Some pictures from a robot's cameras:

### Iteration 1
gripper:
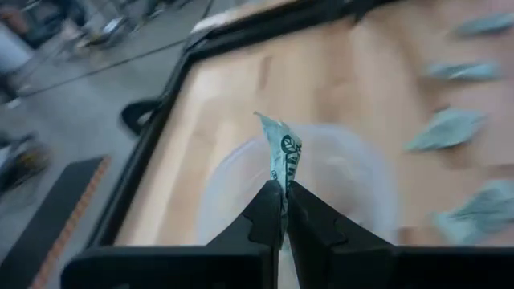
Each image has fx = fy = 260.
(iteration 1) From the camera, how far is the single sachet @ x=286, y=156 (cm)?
10.9 cm or so.
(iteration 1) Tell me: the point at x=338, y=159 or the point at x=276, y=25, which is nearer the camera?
The point at x=338, y=159 is closer to the camera.

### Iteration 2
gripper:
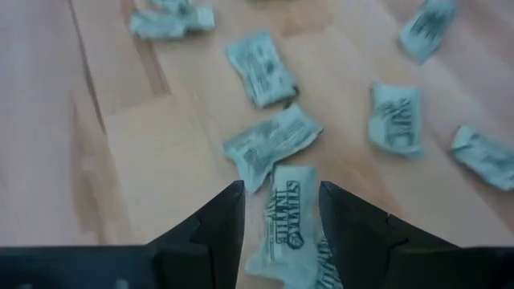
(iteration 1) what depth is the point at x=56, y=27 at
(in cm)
Its depth is about 351.8 cm.

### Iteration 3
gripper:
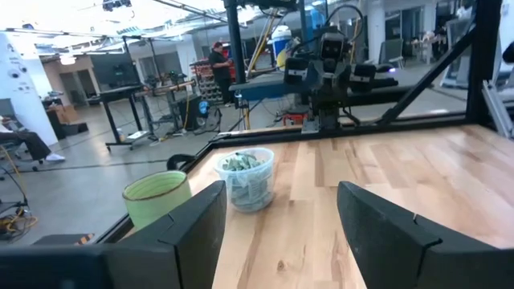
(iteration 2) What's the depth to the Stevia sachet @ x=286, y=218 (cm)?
Close to 12.7 cm.
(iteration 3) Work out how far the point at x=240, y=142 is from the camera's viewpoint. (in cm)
61.9 cm, roughly.
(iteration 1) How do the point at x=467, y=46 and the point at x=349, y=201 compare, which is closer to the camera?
Pretty sure it's the point at x=349, y=201.
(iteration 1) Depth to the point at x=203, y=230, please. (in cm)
24.3 cm or so.
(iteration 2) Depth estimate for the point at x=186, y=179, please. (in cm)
It's 14.0 cm away.
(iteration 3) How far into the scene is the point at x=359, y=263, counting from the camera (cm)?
Close to 8.8 cm.
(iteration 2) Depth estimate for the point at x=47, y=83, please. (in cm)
About 16.5 cm from the camera.
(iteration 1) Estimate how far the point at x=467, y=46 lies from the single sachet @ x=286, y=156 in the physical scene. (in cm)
I get 27.7 cm.
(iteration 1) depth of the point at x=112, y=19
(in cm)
Roughly 357.8 cm.
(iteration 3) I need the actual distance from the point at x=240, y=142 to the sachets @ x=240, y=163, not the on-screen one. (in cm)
Just about 23.0 cm.
